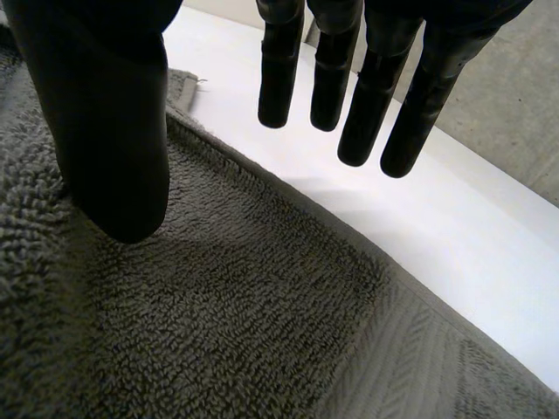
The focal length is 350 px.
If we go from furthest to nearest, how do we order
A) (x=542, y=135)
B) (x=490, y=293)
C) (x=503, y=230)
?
(x=542, y=135) > (x=503, y=230) > (x=490, y=293)

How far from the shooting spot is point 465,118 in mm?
529

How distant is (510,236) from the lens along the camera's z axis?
29.9 cm

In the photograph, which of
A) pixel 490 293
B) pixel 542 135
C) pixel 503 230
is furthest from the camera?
pixel 542 135

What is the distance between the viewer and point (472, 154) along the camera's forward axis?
50.0cm

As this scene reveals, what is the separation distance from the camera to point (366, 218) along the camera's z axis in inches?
9.25

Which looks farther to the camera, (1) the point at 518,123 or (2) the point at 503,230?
(1) the point at 518,123

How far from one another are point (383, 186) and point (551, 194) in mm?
312

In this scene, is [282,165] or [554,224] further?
[554,224]

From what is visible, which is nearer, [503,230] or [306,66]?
[503,230]

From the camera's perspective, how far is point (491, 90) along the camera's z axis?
49.7 centimetres

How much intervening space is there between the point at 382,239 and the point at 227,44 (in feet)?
1.38

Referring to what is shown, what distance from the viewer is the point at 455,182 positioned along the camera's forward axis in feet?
1.19

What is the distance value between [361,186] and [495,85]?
36.9 centimetres

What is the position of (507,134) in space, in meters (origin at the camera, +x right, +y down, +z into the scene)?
(0.327, -0.102, 0.482)

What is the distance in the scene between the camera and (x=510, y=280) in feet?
0.78

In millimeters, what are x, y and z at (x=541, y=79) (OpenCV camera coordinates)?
(348, -167, 448)

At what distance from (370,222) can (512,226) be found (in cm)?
18.3

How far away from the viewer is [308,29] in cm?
78.2

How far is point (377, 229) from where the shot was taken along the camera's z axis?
0.749ft

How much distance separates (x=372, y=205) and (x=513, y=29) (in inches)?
16.42

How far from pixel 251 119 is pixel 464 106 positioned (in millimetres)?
393

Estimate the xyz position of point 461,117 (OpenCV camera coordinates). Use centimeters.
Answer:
(28.9, -13.9, 53.3)
